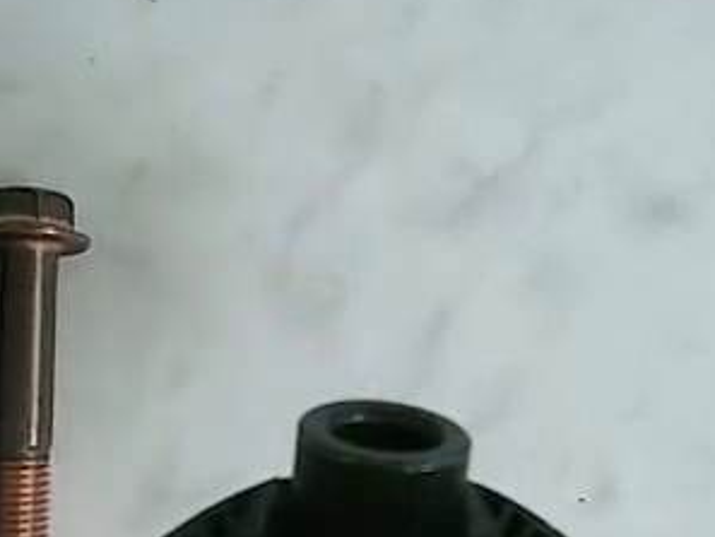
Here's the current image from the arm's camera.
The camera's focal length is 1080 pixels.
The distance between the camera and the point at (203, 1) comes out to 23.5 cm.
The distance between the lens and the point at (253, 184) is 22.7 cm.
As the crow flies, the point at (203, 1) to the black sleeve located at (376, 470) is 14.5 cm.
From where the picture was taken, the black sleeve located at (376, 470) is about 11.7 cm away.
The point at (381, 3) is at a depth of 24.6 cm.
